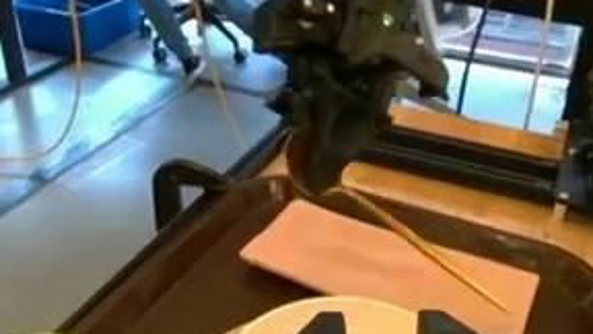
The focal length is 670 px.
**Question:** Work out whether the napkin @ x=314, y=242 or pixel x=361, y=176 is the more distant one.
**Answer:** pixel x=361, y=176

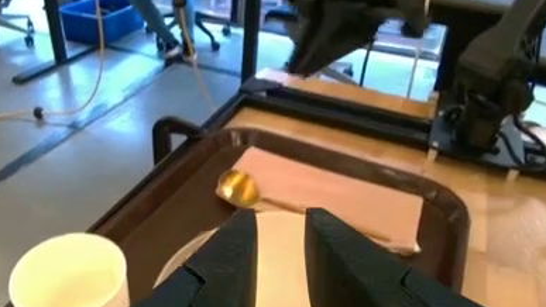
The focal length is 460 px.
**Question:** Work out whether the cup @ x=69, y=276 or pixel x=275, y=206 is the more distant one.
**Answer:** pixel x=275, y=206

